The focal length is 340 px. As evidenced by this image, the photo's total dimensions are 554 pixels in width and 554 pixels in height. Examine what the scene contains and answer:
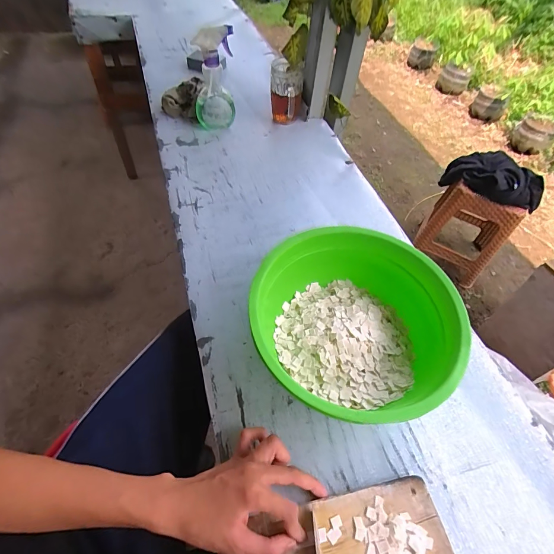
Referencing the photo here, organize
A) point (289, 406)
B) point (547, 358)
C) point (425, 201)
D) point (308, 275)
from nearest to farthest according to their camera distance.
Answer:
point (289, 406) < point (308, 275) < point (547, 358) < point (425, 201)

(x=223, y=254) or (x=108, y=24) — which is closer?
(x=223, y=254)

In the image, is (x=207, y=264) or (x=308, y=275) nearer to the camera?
(x=308, y=275)

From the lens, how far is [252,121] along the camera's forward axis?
2.793ft

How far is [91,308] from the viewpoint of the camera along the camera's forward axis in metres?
1.312

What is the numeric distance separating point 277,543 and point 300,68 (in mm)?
931

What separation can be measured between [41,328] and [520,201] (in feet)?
6.365

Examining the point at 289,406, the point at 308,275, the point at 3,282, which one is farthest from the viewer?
the point at 3,282

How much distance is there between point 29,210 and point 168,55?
1055 mm

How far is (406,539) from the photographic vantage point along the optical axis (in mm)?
354

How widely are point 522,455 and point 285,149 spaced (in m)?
0.705

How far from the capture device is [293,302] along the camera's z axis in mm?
517

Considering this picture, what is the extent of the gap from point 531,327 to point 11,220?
7.326ft

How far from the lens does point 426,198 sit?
2167 mm

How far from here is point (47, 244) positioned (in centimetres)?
146.3

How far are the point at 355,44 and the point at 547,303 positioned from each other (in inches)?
41.46

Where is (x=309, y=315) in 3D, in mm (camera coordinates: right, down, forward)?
(48, 57, 494)

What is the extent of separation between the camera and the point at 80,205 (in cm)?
162.9

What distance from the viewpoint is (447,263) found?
1.663 m

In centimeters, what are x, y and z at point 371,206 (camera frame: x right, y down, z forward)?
(18.9, -14.2, 67.8)

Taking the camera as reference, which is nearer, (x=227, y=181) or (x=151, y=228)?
(x=227, y=181)

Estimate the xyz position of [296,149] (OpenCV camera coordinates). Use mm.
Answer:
(47, -299, 798)

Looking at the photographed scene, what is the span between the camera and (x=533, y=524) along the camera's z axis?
1.238 ft
